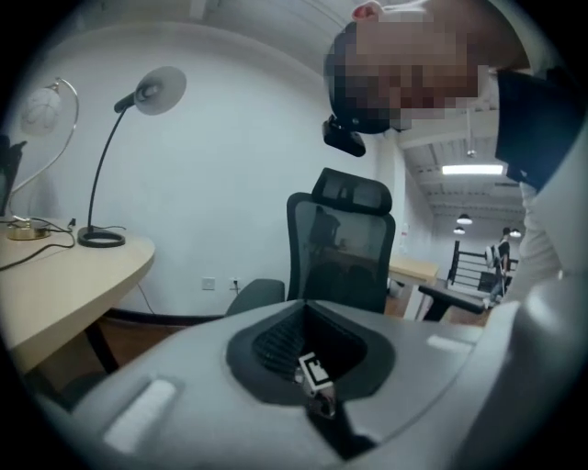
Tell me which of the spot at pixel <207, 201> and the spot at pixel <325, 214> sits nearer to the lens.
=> The spot at pixel <325, 214> is closest.
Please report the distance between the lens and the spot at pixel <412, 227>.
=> Depth: 253.9cm.
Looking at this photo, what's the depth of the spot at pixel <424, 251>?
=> About 336.1cm.
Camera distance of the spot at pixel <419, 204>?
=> Roughly 273.5cm from the viewpoint.
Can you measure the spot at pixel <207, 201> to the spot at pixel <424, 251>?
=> About 523.4cm apart.
